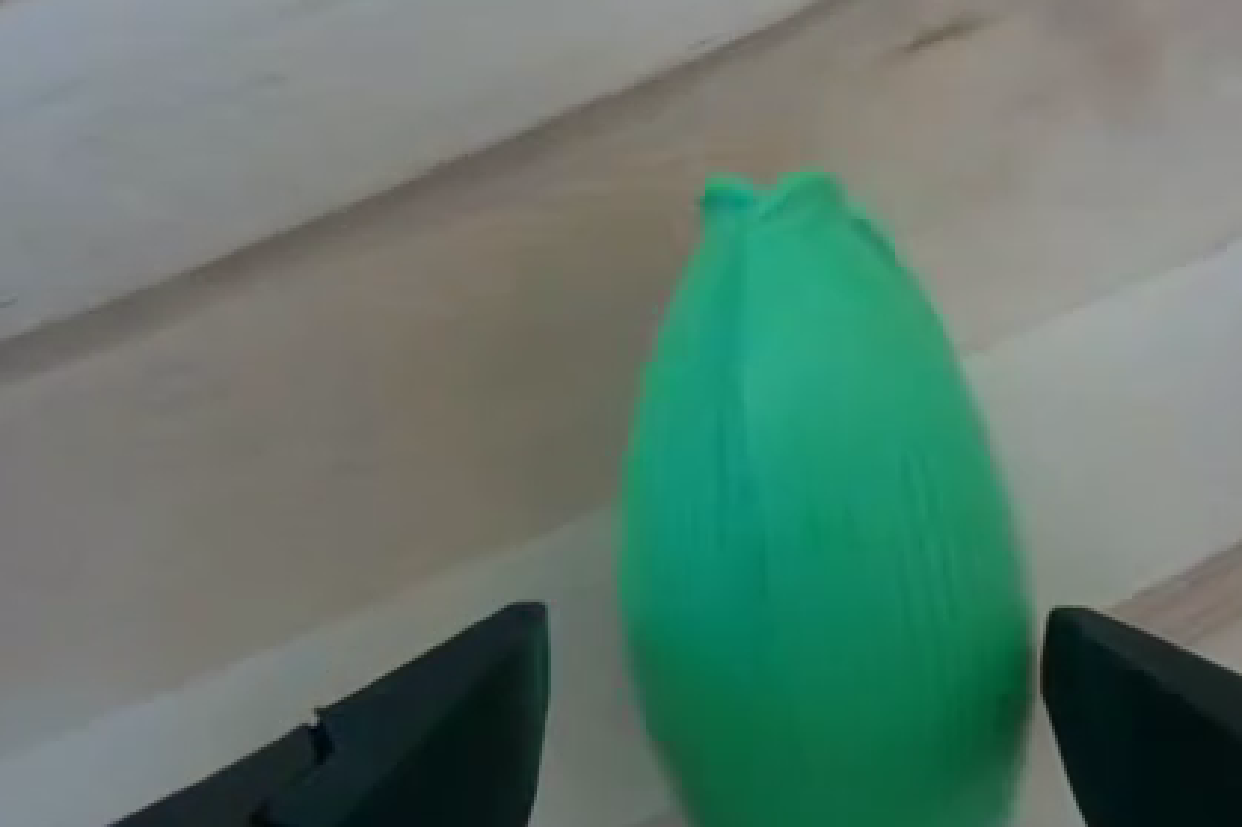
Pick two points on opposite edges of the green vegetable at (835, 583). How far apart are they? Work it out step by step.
Real size: about 5.1 cm
Opposite edges: (621, 583), (1024, 583)
Size in pixels = 1024 - 621 = 403 px
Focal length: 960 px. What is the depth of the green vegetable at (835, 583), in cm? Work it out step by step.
Depth = focal length * real size / size in pixels = 960 * 5.1 / 403 = 12.1 cm
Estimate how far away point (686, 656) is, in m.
0.116
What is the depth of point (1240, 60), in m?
0.165
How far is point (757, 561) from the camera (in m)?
0.111
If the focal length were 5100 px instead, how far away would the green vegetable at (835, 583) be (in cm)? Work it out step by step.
Depth = focal length * real size / size in pixels = 5100 * 5.1 / 403 = 64.5 cm
